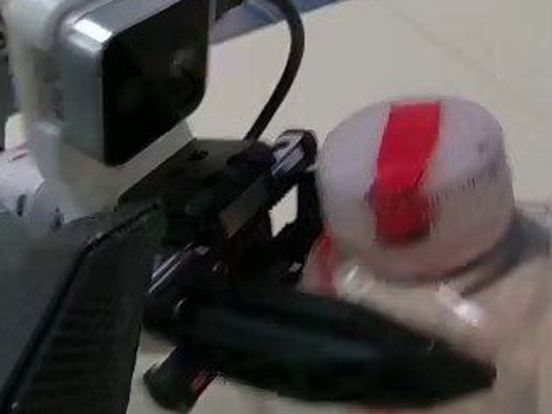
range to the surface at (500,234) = 4.9 inches
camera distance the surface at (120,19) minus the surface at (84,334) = 3.1 inches
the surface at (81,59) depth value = 6.0 inches
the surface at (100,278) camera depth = 3.1 inches
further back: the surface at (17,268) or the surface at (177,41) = the surface at (177,41)
